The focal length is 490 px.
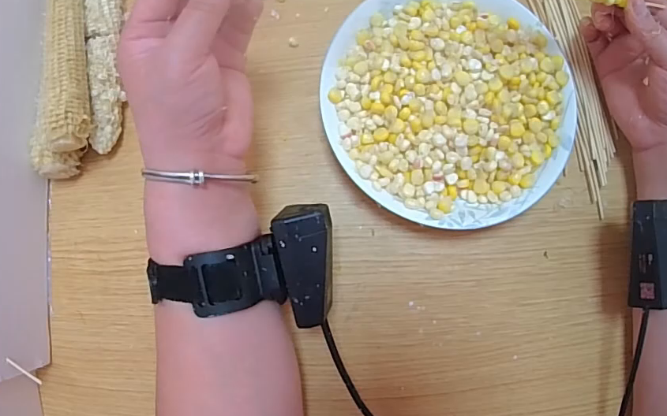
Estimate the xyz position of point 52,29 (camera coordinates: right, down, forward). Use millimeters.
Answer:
(-221, -145, 322)

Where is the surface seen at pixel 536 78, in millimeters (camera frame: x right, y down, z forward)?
(143, -88, 309)

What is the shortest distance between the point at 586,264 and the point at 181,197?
0.291 metres

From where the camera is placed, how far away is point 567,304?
0.330 m

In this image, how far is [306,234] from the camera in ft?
0.893

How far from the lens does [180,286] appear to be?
258mm

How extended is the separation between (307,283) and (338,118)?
116 mm

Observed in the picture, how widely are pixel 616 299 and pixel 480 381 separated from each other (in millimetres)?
124

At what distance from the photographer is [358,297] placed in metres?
0.343

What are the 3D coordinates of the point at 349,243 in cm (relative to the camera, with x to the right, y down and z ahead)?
(1.1, 2.5, 34.7)

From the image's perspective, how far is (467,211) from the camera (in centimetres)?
31.8

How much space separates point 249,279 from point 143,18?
15.8cm

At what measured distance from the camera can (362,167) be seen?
31.9 centimetres

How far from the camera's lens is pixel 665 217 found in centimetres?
25.5

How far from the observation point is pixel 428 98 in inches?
12.39

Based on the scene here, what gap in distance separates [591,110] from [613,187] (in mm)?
61

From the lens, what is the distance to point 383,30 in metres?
0.333
